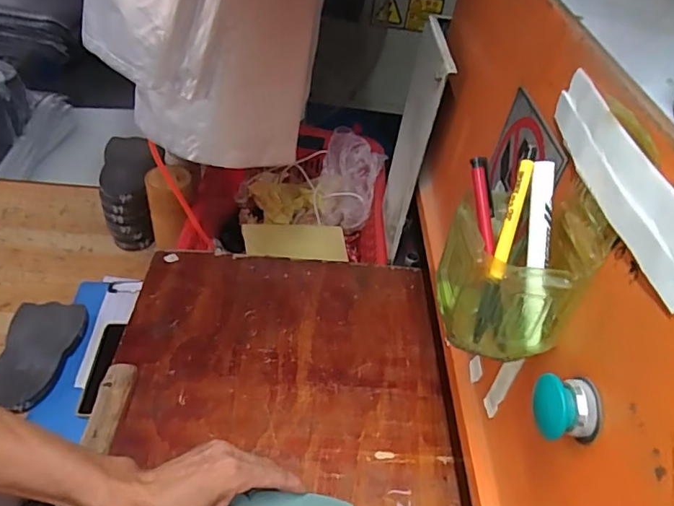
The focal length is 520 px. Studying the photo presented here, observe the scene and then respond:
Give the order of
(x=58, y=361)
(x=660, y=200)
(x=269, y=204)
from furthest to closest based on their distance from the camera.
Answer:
1. (x=269, y=204)
2. (x=58, y=361)
3. (x=660, y=200)

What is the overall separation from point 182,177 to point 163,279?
0.255m

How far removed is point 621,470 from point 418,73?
0.656m

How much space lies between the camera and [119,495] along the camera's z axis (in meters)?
0.404

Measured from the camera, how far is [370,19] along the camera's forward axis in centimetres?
119.1

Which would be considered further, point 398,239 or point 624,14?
point 398,239

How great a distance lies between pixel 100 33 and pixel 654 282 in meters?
0.489

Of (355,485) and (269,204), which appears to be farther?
(269,204)

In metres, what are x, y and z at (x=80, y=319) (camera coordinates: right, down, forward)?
(-0.434, 0.112, 0.866)

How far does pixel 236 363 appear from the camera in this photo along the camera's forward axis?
0.628 metres

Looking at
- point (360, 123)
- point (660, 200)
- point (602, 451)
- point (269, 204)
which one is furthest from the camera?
point (360, 123)

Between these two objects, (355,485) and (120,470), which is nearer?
(120,470)

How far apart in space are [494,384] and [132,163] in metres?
0.798

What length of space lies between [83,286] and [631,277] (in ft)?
2.966

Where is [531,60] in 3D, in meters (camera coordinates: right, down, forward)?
(0.169, -0.166, 0.449)

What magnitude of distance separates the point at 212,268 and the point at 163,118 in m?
0.269

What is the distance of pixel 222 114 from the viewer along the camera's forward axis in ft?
1.718

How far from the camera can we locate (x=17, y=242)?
3.317 feet

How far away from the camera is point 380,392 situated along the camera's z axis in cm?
62.2

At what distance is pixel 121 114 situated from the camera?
2054mm

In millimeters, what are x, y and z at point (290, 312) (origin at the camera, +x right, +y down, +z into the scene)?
(-63, 80, 701)

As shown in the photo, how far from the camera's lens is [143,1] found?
17.96 inches

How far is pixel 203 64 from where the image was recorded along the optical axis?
0.498 meters
